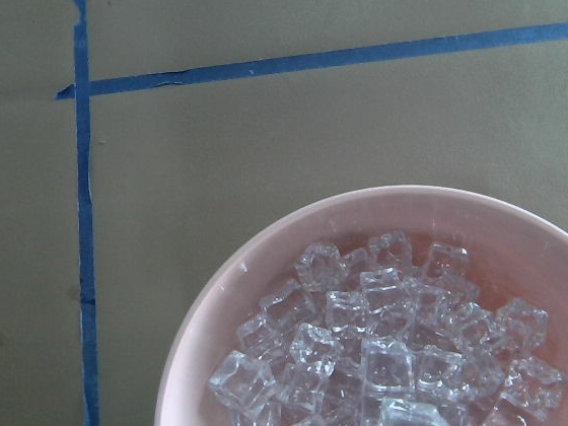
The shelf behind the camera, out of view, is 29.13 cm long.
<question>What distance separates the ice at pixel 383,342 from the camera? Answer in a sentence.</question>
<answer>In camera coordinates, the ice at pixel 383,342 has a depth of 236 millimeters.</answer>
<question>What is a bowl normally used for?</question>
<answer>It is used for holding food or other small items.</answer>
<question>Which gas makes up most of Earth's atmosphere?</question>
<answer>Nitrogen</answer>
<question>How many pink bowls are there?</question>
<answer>One</answer>
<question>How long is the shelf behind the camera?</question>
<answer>29.13 cm</answer>
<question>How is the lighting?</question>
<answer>Rather dim</answer>
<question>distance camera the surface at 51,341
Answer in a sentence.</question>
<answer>The distance from the camera to the surface at 51,341 is 299 millimeters.</answer>
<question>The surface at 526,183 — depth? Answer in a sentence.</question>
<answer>From the lens, the surface at 526,183 is about 282 millimeters away.</answer>
